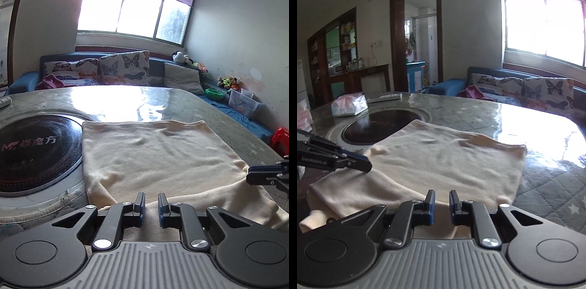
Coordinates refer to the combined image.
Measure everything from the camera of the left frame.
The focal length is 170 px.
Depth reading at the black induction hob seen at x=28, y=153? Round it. 9 inches
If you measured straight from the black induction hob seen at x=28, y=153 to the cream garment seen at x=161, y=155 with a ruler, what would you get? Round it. 9 inches
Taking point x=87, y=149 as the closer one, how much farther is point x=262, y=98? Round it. 56 inches
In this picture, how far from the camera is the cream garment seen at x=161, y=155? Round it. 10 inches
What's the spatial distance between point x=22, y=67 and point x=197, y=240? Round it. 83 inches
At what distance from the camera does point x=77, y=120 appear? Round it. 13 inches
